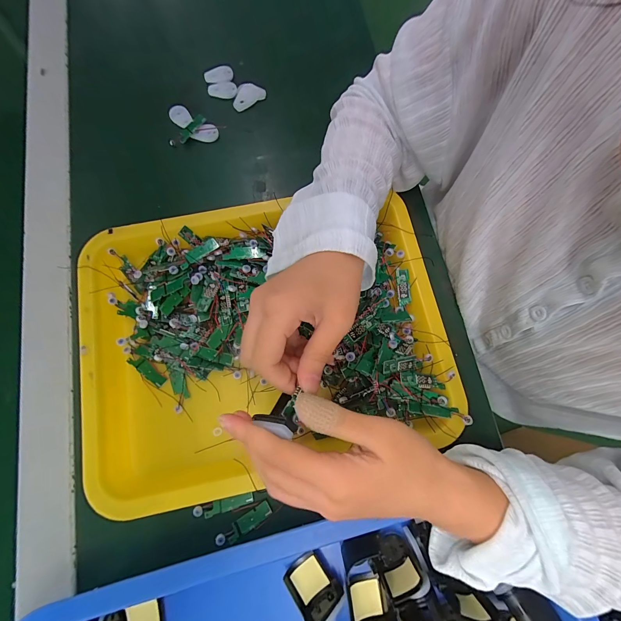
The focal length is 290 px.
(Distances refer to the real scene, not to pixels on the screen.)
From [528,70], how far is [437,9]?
0.083 meters

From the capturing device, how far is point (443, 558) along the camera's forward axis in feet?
0.671

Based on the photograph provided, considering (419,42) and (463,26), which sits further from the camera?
(419,42)

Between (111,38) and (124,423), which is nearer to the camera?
(124,423)

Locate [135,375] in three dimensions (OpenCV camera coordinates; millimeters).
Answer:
(-170, 63, 283)

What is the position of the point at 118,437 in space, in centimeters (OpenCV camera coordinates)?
(-17.3, 11.4, 26.1)

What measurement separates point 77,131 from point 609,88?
509 millimetres

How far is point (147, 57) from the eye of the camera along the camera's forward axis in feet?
1.847

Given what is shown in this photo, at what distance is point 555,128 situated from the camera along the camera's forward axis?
181 mm

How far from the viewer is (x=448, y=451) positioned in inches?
9.50

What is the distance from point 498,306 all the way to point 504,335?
0.027 meters

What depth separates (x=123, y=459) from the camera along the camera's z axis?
256 millimetres

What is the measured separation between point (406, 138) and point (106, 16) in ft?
1.774

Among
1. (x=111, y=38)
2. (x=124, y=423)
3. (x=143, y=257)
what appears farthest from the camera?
(x=111, y=38)

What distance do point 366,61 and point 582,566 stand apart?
92.0cm

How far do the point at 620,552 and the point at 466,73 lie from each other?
326mm

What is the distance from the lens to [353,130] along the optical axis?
26.0cm

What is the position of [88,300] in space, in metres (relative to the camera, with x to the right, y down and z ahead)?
(-0.208, -0.010, 0.272)

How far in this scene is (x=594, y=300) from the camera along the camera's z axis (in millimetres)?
192

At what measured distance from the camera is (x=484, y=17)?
18.2 cm

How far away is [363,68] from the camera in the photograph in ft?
2.327

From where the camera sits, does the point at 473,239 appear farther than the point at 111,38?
No

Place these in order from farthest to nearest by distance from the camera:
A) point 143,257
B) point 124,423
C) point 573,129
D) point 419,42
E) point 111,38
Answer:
point 111,38, point 143,257, point 124,423, point 419,42, point 573,129
